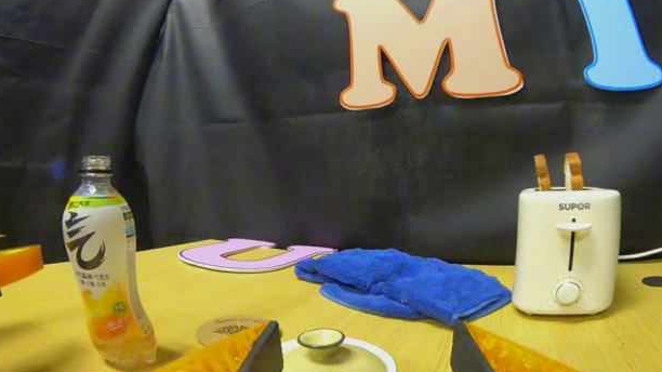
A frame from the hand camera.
Of the pair the blue cloth at pixel (x=402, y=283) and the flat pink letter at pixel (x=211, y=254), the one farther out is the flat pink letter.
Seen from the camera, point (x=457, y=29) lies at a depth of 60.4 centimeters.
Between point (x=637, y=149) and the white toaster at pixel (x=568, y=248), the object deeper in the scene is point (x=637, y=149).
The blue cloth at pixel (x=402, y=283) lies at a distance from the flat pink letter at pixel (x=211, y=254) of about 47.7 centimeters.
